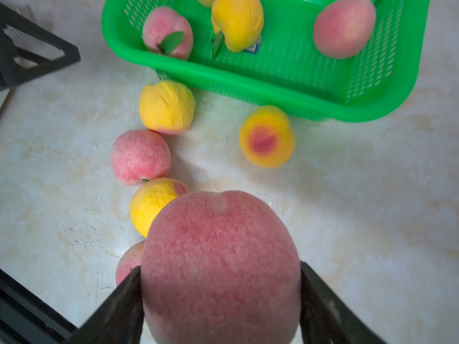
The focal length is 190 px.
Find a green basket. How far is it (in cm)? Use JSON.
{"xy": [356, 89], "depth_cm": 27.5}
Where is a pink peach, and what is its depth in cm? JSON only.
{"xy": [140, 154], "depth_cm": 24.1}
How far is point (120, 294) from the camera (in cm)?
7.6
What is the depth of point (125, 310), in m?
0.077
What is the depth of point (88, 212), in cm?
30.6
